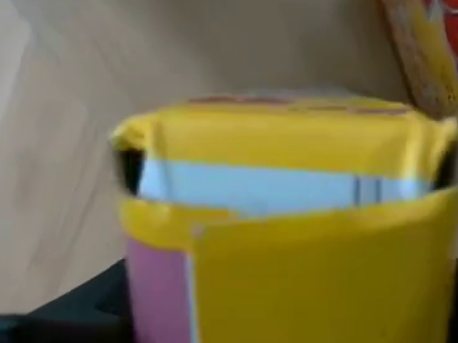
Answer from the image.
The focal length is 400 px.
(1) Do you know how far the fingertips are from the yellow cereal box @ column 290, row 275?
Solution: Estimated at 5.6 cm.
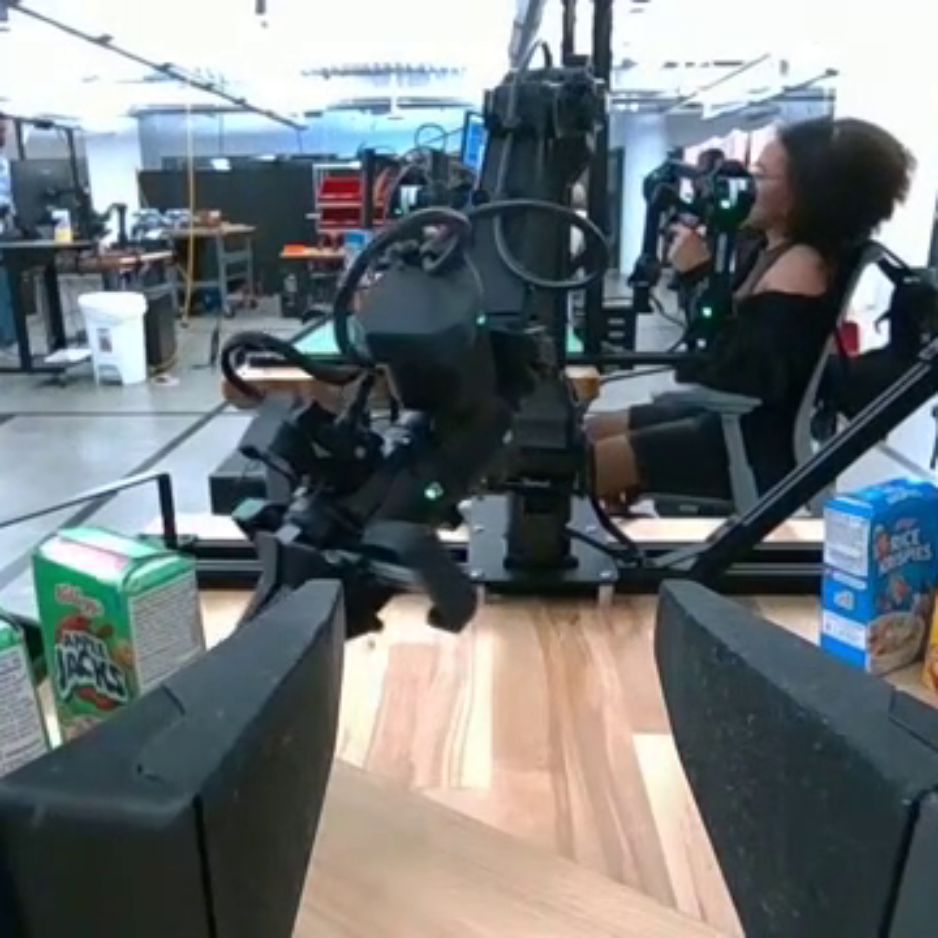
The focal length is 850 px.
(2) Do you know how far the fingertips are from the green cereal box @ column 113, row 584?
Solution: Estimated at 30.1 cm.
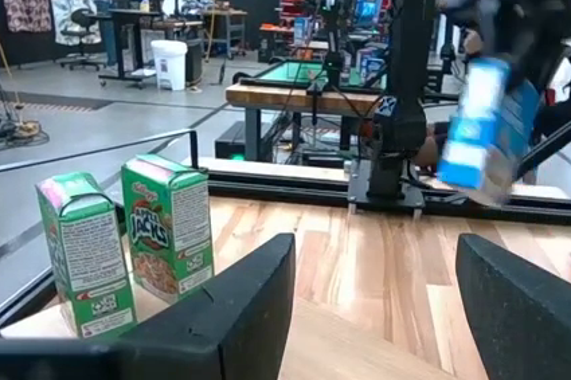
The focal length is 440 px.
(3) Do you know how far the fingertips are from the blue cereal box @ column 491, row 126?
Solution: Estimated at 31.0 cm.
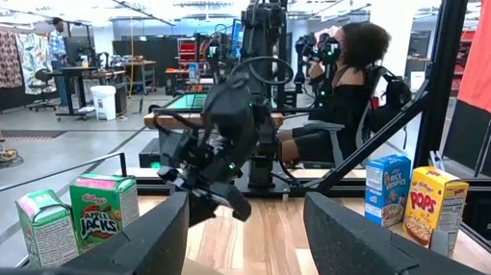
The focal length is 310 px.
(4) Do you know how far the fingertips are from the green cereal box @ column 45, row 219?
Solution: Estimated at 27.6 cm.
